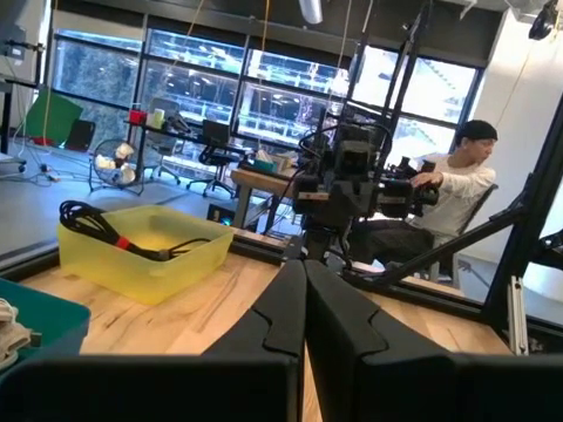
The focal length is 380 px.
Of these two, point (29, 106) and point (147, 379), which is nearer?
point (147, 379)

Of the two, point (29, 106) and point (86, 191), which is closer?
point (86, 191)

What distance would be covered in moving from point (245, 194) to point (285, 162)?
36.2 centimetres

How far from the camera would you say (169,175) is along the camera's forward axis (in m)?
5.095

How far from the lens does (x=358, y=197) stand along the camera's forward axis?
1.898 ft

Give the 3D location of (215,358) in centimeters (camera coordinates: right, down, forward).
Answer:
(-0.6, 1.4, 3.5)

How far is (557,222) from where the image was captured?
13.899 ft

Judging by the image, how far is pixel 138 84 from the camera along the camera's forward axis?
501.2 cm

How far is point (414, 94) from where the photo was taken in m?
4.851

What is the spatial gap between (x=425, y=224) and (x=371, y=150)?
1.857 meters

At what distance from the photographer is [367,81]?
187.34 inches

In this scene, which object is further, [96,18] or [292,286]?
[96,18]

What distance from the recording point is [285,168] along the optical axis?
7.830 feet

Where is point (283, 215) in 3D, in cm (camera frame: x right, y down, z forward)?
(1.3, 3.7, 337.2)

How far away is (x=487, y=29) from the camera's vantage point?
459.7cm

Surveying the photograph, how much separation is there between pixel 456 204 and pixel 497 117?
9.819ft

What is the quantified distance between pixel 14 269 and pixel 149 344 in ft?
0.708
